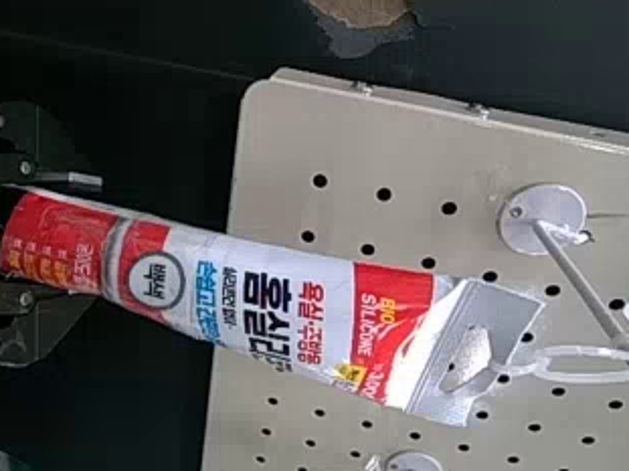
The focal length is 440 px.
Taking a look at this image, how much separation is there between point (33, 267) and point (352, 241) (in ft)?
0.44

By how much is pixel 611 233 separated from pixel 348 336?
0.493 feet

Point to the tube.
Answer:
(284, 310)

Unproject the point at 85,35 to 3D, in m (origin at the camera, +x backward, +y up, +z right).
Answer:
(-0.226, 0.109, -0.124)

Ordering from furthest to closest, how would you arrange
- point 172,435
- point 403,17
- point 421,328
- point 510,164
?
1. point 172,435
2. point 403,17
3. point 510,164
4. point 421,328

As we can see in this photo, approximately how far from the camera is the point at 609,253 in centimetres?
20.1

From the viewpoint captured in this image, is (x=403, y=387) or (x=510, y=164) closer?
(x=403, y=387)

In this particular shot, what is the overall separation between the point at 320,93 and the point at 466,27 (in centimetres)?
8.3

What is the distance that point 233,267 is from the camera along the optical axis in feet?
0.36

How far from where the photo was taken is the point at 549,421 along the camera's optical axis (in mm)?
250

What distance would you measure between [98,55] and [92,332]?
7.25 inches

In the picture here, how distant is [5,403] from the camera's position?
1.118 feet

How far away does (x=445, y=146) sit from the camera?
186 mm

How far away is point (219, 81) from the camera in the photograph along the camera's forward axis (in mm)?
221

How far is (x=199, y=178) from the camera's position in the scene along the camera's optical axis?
0.24 m

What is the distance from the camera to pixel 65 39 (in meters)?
0.23

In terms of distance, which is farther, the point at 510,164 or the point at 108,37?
the point at 108,37

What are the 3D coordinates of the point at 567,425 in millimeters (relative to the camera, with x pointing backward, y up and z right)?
(-250, -104, 137)
